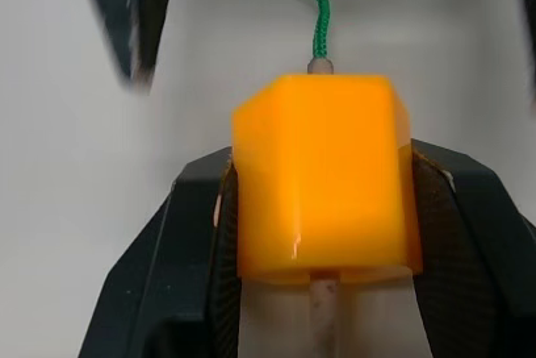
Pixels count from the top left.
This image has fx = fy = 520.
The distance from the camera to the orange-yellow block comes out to 76 mm.
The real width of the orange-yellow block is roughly 28 mm.
